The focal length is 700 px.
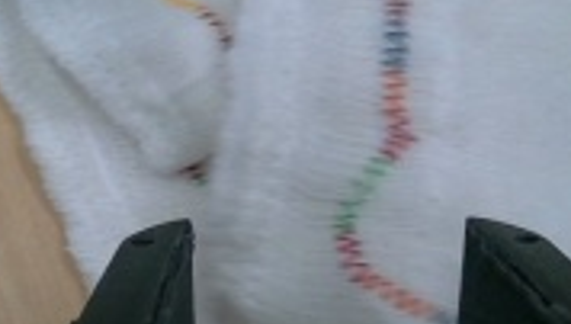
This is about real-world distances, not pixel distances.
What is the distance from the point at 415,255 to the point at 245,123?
41 millimetres

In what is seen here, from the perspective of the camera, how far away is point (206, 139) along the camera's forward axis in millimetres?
149

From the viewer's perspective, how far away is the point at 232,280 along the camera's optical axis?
0.123 meters

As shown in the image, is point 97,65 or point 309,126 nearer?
point 309,126

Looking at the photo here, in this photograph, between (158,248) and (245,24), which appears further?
(245,24)

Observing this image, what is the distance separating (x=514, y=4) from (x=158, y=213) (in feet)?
0.298

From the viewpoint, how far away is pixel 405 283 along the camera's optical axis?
0.396ft

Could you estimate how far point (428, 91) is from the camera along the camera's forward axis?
0.141 meters

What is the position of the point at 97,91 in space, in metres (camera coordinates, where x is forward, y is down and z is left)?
(0.157, -0.016, 0.042)

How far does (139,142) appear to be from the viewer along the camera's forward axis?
152mm

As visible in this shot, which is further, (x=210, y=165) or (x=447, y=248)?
(x=210, y=165)

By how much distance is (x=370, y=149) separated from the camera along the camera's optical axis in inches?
5.24

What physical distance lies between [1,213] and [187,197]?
0.037m

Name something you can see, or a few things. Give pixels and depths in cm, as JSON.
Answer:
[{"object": "cloth", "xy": [428, 129], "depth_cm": 13.7}]

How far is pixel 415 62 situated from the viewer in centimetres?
14.2

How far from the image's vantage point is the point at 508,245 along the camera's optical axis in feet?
0.286

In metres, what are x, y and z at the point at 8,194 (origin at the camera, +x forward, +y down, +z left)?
(0.141, 0.007, 0.057)
